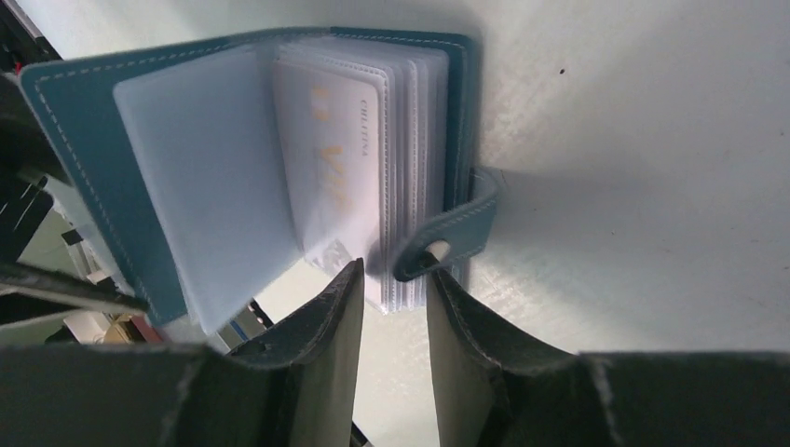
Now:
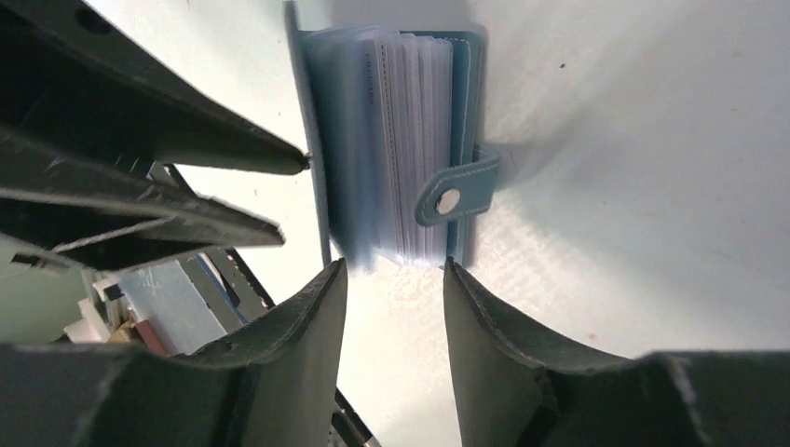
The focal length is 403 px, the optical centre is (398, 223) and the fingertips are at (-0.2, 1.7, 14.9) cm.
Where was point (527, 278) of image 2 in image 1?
[523, 308]
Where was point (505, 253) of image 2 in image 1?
[498, 279]
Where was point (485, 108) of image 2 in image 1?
[480, 123]
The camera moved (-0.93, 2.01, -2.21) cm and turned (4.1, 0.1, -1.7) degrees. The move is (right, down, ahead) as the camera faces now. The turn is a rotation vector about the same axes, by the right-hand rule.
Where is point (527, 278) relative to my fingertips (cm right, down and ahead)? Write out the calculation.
Match in image 1: (523, 308)
Lens distortion: small
With the camera's turn undone = (523, 308) rotated by (-4.1, -0.1, 1.7) degrees = (521, 342)
Disparity in y = 342 − 278 = 64 px
Pixels from centre = 342 − 223 = 119 px
Depth = (focal length × move down − pixels from centre × move ahead) ÷ disparity = (403 × 2.01 − 119 × (-2.21)) ÷ 64 = (810.03 − (-262.99)) ÷ 64 = 1073.02 ÷ 64 = 16.8 cm
Right of the camera = (x − centre x) × depth ÷ focal length = (527 − 398) × 16.8 ÷ 403 = 5.4 cm
Down from the camera = (y − centre y) × depth ÷ focal length = (278 − 223) × 16.8 ÷ 403 = 2.3 cm
From the fingertips = (right, down, depth) − fingertips = (5.4, 2.3, 16.8) − (-0.2, 1.7, 14.9) = (5.6, 0.6, 1.9) cm
Between the fingers? no
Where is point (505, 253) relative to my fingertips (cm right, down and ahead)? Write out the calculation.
Match in image 1: (498, 279)
Lens distortion: small
With the camera's turn undone = (498, 279) rotated by (-4.1, -0.1, 1.7) degrees = (496, 312)
Disparity in y = 312 − 253 = 59 px
Pixels from centre = 312 − 223 = 89 px
Depth = (focal length × move down − pixels from centre × move ahead) ÷ disparity = (403 × 2.01 − 89 × (-2.21)) ÷ 59 = (810.03 − (-196.69)) ÷ 59 = 1006.72 ÷ 59 = 17.1 cm
Right of the camera = (x − centre x) × depth ÷ focal length = (505 − 398) × 17.1 ÷ 403 = 4.5 cm
Down from the camera = (y − centre y) × depth ÷ focal length = (253 − 223) × 17.1 ÷ 403 = 1.3 cm
From the fingertips = (right, down, depth) − fingertips = (4.5, 1.3, 17.1) − (-0.2, 1.7, 14.9) = (4.7, -0.4, 2.2) cm
Between the fingers? no
